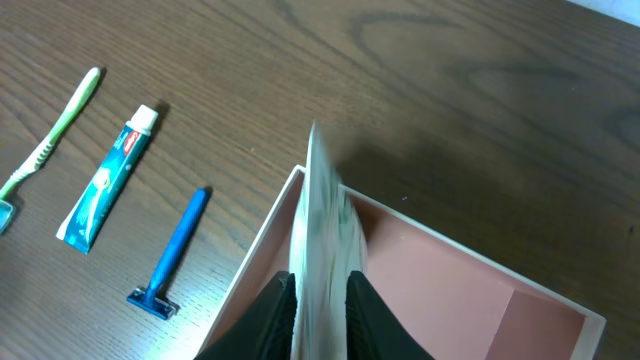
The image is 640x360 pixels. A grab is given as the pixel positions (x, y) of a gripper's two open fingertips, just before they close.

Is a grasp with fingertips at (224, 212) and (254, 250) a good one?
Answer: No

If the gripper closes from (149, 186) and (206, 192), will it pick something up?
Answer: No

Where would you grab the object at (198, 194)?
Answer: [[158, 244], [195, 255]]

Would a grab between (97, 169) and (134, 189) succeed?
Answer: Yes

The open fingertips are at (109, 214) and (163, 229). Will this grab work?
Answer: No

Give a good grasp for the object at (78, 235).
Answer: [[82, 182], [132, 200]]

